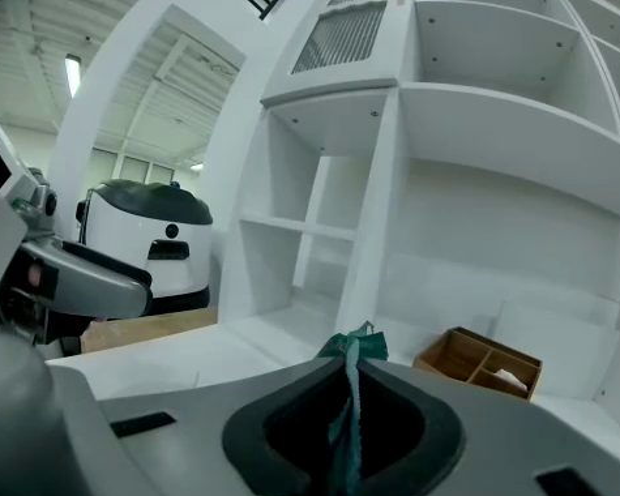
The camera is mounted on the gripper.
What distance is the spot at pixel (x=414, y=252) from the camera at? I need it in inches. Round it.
18
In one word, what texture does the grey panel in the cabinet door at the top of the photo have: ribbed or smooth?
Ribbed
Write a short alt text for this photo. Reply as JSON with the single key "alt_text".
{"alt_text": "Wrist-camera view of a robot gripper holding a piece of green material in front of white shelves, with a divided wooden box on the surface."}
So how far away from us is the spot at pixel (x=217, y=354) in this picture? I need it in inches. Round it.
12
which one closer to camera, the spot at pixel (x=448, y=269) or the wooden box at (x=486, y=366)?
wooden box at (x=486, y=366)
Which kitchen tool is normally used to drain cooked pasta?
A colander
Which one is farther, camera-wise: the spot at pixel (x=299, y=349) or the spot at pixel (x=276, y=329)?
spot at pixel (x=276, y=329)
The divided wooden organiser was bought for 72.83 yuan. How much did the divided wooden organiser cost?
72.83 yuan
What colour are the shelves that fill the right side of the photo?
White
